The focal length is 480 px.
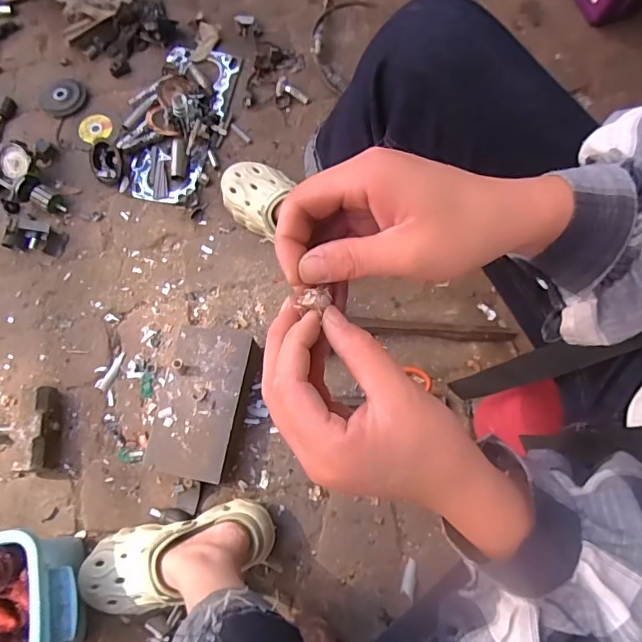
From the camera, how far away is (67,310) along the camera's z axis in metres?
0.809

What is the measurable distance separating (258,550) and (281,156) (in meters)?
0.646

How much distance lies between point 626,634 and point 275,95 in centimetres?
90.1

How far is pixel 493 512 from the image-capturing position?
0.253m

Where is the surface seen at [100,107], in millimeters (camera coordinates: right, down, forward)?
(-410, -398, 903)

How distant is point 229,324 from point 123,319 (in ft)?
0.582

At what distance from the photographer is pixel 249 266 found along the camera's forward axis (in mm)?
827

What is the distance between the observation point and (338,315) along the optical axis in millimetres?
254

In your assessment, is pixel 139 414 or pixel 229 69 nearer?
pixel 139 414

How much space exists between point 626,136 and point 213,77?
2.615ft

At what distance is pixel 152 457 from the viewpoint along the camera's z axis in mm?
696

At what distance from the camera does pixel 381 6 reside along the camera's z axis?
0.903m

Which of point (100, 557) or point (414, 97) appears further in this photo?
point (100, 557)

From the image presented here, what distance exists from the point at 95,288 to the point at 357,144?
1.820 ft

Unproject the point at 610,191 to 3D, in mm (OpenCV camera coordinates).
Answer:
(155, -69, 260)

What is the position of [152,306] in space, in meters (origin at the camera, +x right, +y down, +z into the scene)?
(-0.283, -0.024, 0.815)

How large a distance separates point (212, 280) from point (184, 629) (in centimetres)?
50.6

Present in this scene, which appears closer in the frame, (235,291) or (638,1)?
(235,291)

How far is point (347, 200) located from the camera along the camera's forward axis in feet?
0.795

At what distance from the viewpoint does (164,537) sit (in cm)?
62.9

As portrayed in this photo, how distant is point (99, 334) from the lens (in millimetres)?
800

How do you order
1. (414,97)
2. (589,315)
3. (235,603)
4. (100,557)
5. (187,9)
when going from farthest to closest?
(187,9) → (100,557) → (235,603) → (414,97) → (589,315)

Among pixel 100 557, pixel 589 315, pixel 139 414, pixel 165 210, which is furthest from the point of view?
pixel 165 210
